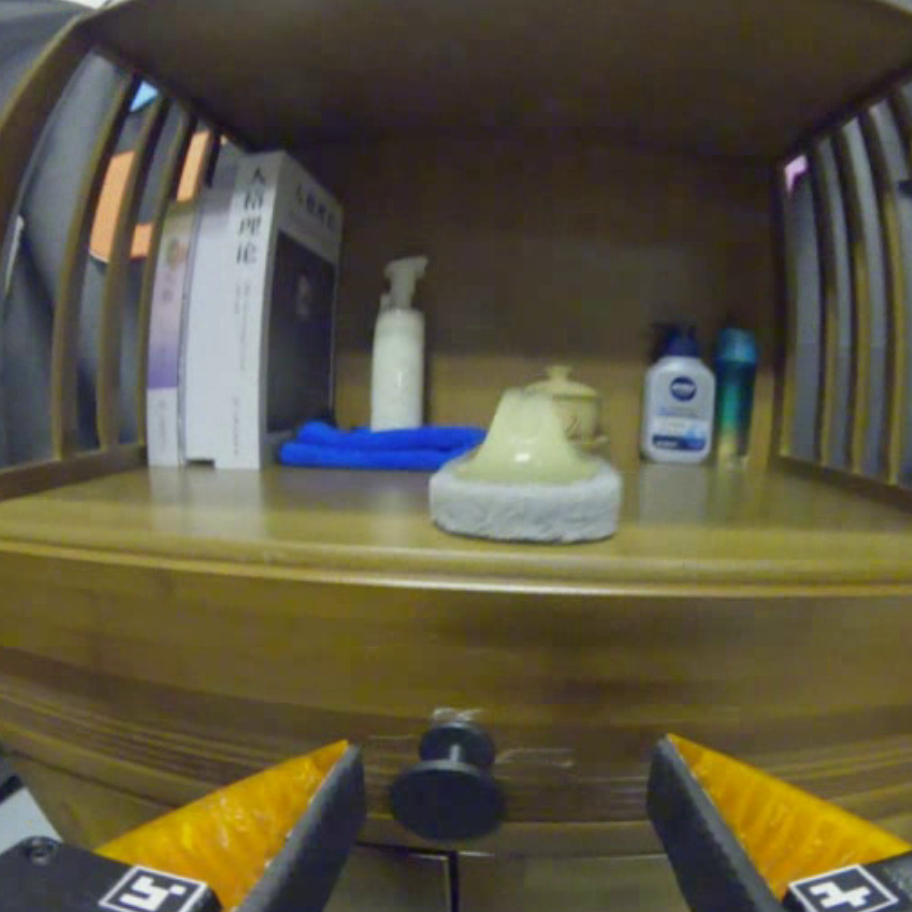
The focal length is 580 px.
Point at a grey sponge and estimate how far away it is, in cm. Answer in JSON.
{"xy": [531, 513], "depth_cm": 20.1}
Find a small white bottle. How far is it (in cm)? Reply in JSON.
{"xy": [394, 396], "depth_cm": 46.7}
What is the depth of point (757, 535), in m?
0.231
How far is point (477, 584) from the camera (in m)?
0.184
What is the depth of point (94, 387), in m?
0.323
